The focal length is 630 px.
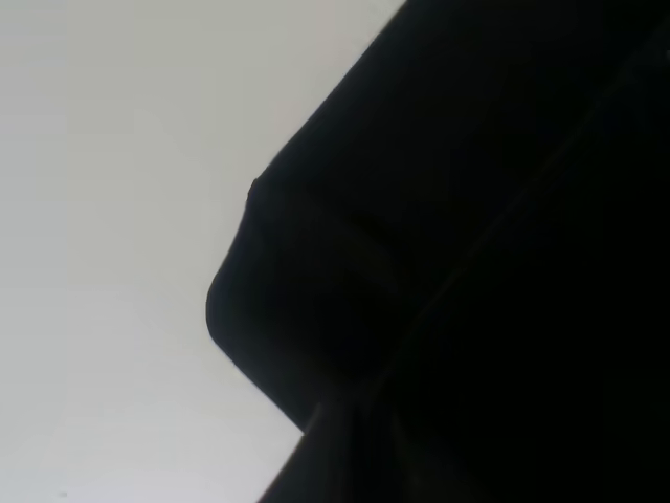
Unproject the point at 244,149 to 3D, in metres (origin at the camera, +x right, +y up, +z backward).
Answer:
(-0.035, 0.038, -0.249)

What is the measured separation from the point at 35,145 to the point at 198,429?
0.450 ft

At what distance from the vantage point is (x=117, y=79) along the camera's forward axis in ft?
0.87

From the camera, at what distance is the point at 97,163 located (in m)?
0.26

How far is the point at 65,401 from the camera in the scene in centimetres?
26.0

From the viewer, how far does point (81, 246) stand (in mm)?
263

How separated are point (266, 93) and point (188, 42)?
0.133 ft

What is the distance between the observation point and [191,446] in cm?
24.8

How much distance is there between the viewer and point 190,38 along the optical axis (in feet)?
0.84

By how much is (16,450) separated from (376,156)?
0.19m

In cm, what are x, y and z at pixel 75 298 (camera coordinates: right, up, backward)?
(-10.5, -2.0, -26.2)

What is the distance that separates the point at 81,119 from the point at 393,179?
0.14 metres

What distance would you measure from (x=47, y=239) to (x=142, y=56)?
0.09 meters

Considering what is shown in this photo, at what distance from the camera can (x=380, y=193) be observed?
8.85 inches

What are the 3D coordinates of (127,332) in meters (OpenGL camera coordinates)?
(-0.083, -0.034, -0.256)

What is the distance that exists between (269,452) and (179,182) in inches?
4.34

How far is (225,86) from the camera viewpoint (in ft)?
0.83

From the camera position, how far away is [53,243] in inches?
10.48
